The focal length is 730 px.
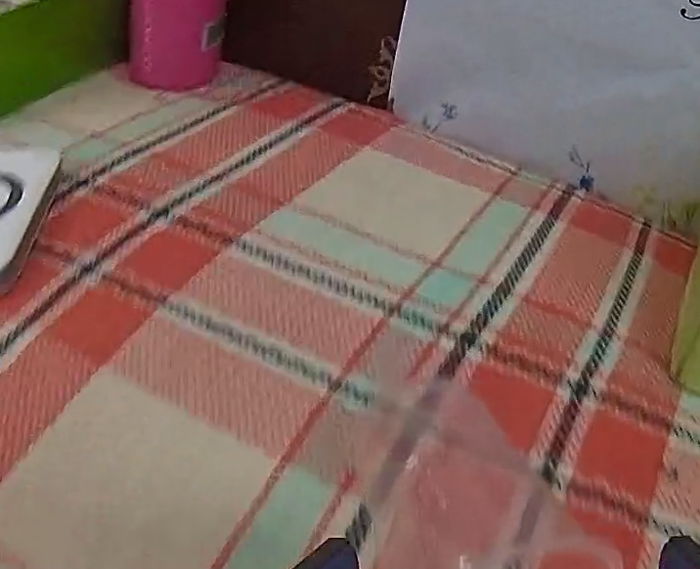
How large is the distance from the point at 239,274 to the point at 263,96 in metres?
0.190

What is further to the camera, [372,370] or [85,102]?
[85,102]

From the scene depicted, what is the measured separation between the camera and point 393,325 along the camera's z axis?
300 millimetres

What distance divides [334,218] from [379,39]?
6.23 inches

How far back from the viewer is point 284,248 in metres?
0.332

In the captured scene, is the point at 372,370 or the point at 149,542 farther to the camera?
the point at 372,370

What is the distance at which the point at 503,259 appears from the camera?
34.6cm

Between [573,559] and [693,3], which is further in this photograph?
[693,3]

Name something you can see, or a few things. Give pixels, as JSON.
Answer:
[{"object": "clear plastic bag", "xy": [490, 495]}]

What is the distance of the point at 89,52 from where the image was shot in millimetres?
448

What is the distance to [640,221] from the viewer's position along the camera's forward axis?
401mm

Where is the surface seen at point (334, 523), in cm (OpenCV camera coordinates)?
(-0.7, 7.6, 22.6)

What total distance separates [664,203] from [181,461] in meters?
0.324

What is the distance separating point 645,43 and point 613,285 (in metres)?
0.146

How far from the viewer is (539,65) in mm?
408

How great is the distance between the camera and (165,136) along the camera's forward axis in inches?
15.69

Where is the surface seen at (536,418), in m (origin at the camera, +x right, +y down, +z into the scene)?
(0.071, 0.051, 0.269)

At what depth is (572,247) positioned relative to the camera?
36.3 cm
